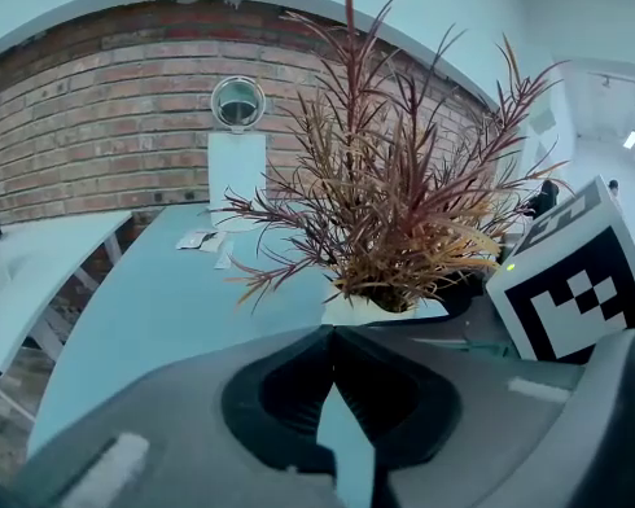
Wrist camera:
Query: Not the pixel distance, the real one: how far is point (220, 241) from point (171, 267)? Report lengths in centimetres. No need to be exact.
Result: I get 11cm.
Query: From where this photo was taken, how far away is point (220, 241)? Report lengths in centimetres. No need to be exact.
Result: 37cm.
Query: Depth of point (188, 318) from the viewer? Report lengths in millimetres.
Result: Approximately 212mm.
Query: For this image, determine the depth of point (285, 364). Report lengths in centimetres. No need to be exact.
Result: Roughly 7cm.
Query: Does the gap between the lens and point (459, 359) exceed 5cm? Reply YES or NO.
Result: YES.
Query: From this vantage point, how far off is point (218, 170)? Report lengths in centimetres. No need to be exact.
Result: Roughly 36cm from the viewpoint.
